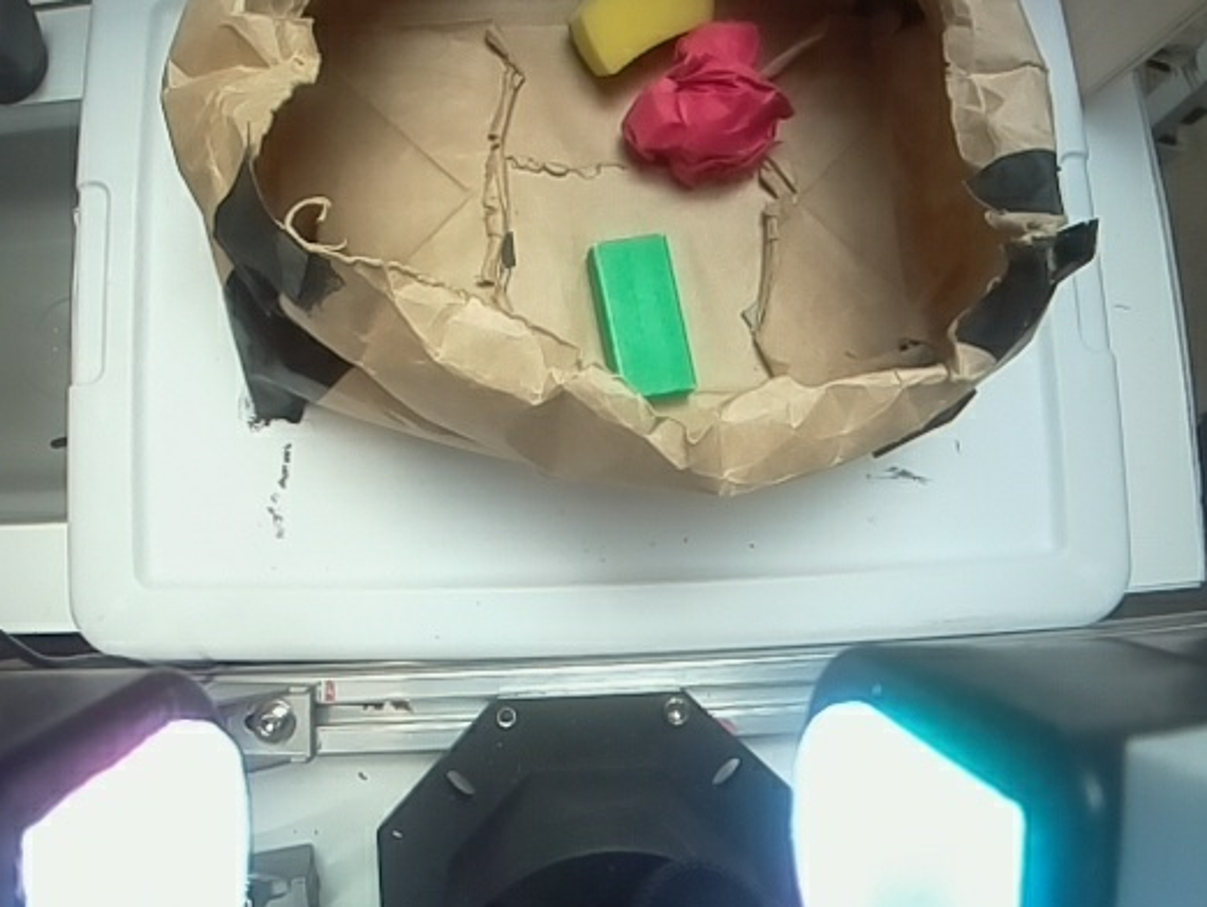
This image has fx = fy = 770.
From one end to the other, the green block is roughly 61 mm.
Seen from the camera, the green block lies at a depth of 285 mm.
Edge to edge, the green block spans 31 mm.
